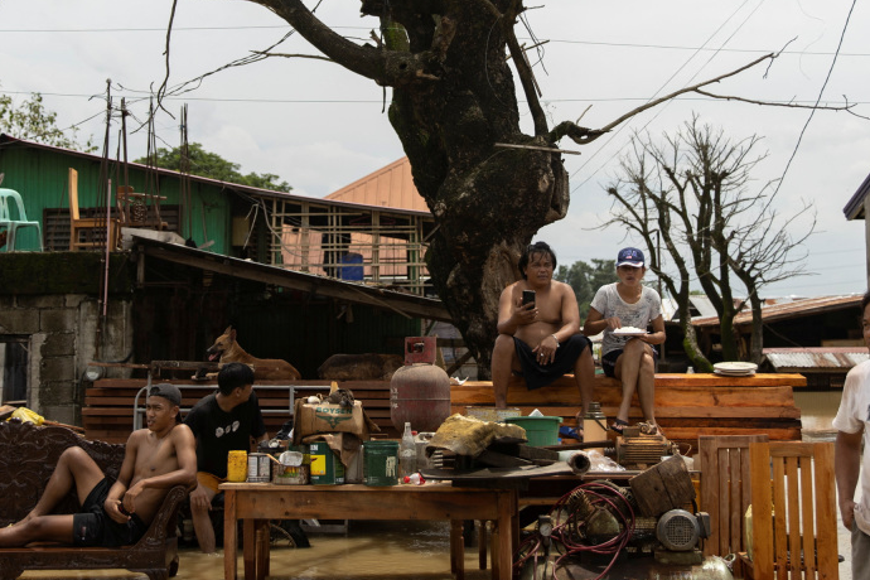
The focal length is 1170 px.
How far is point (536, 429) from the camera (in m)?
7.551
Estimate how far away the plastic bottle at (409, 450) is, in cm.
741.4
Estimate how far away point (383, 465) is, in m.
7.156
